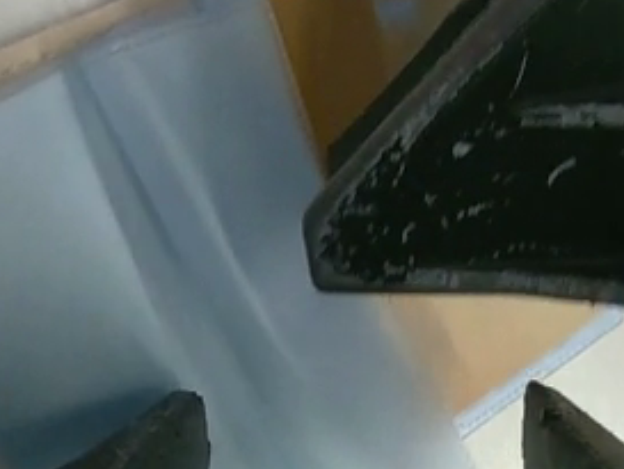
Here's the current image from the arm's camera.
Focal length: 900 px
Question: What distance is there between point x=83, y=14 and point x=138, y=277?
Options: 4 cm | 1 cm | 2 cm
Answer: 4 cm

Question: Can you estimate how far point x=69, y=159 is from point x=462, y=53?
Options: 2 cm | 7 cm | 14 cm | 3 cm
Answer: 7 cm

Question: How far is point x=69, y=159 from where the picture was taken?
Options: 14 cm | 5 cm | 8 cm | 25 cm
Answer: 14 cm

